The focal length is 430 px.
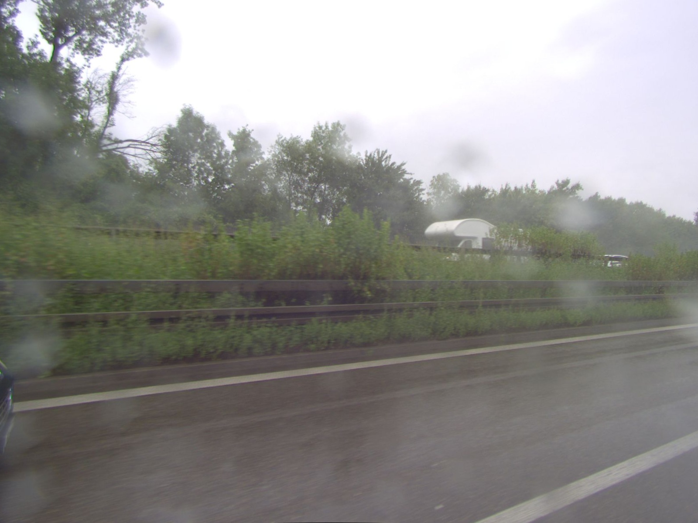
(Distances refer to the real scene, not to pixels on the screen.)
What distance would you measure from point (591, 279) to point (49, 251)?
44.3 ft

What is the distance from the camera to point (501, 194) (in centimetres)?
4887

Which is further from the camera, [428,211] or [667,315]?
[428,211]

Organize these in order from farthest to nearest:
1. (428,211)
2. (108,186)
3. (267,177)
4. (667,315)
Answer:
1. (428,211)
2. (267,177)
3. (108,186)
4. (667,315)

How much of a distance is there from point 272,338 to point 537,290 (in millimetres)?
7918

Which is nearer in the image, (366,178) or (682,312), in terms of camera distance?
(682,312)

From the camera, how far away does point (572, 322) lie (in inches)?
442

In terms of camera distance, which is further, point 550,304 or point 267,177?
point 267,177

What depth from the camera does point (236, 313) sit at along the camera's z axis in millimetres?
6658

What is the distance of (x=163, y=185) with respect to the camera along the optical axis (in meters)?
29.0

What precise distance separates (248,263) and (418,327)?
3.52 m

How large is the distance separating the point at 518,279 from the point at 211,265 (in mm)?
7766

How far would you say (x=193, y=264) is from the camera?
6847mm

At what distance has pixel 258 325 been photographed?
6648 millimetres

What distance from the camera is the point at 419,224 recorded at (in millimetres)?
36762

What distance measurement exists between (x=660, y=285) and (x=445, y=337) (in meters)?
10.9

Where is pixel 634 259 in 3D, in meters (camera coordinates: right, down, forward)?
(9.03, -0.04, 13.98)

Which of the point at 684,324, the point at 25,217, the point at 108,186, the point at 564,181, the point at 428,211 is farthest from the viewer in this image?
the point at 564,181

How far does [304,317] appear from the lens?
7329mm

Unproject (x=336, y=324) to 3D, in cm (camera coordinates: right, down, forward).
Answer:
(-23, 107, 760)

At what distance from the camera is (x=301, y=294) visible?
7.71 meters

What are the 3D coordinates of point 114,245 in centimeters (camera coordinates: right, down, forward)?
(-374, -25, 671)

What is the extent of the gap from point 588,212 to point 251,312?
5574 centimetres
